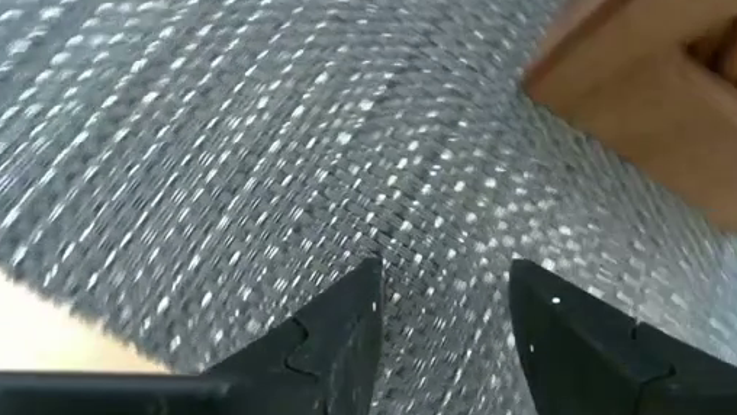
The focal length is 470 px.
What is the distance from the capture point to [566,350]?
0.252 feet

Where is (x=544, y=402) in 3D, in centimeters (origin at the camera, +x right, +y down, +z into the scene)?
(3.3, 3.6, 8.6)

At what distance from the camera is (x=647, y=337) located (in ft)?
0.219

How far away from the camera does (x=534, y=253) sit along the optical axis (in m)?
0.122

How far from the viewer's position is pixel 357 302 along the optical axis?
8.1 cm

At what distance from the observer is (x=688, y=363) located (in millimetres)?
60

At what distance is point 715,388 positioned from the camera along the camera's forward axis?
51 mm

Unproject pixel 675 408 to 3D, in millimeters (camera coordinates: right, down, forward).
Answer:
(35, 23, 53)

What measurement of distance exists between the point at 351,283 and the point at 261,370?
0.100ft

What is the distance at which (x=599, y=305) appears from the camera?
0.255 ft

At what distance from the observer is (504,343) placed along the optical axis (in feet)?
0.383

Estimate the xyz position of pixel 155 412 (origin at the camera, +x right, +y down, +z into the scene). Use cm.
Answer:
(-1.6, 1.5, 3.5)

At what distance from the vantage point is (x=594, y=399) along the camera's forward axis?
0.070 m
